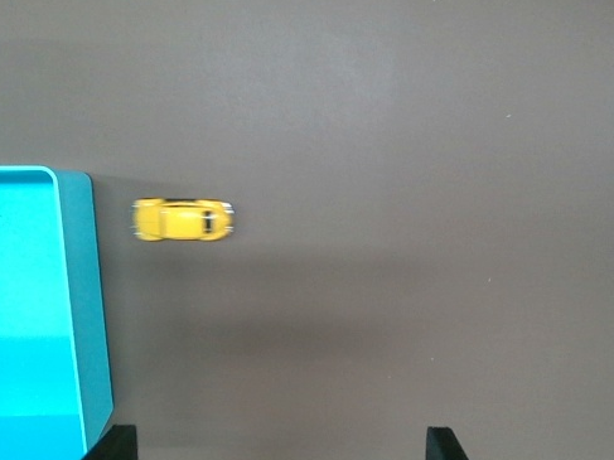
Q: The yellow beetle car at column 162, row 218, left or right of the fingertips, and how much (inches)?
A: Estimate: 6.3 in to the left.
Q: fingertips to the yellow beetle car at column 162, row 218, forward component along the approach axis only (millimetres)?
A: Still 386 mm.
